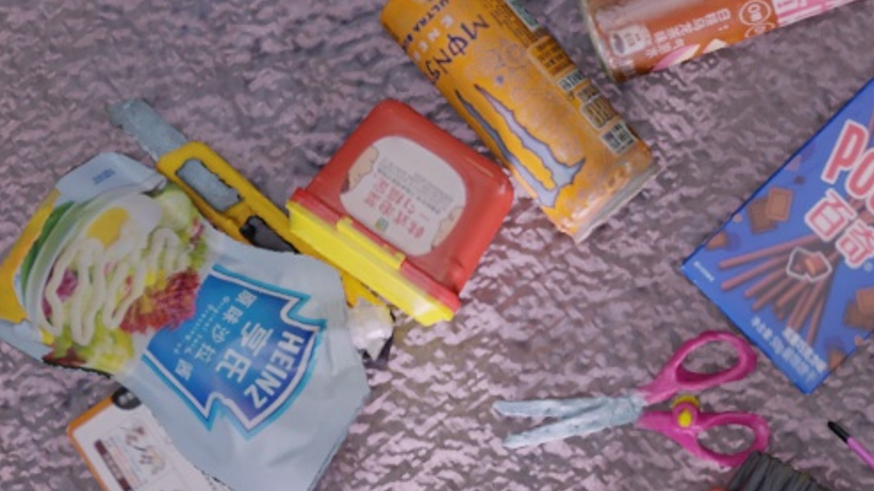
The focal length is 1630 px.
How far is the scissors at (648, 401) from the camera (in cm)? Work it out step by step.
Edges: (504, 447), (758, 363)
Physical size across the view ~ 12.8 cm
Size in pixels = sqrt((758 - 504)**2 + (447 - 363)**2) = 268 px
Depth = focal length * physical size / size in pixels = 1630 * 12.8 / 268 = 77.9 cm
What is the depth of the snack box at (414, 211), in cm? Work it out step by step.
Edges: (293, 192), (460, 305)
Physical size across the view ~ 9.5 cm
Size in pixels = sqrt((460 - 293)**2 + (305 - 192)**2) = 202 px
Depth = focal length * physical size / size in pixels = 1630 * 9.5 / 202 = 76.7 cm
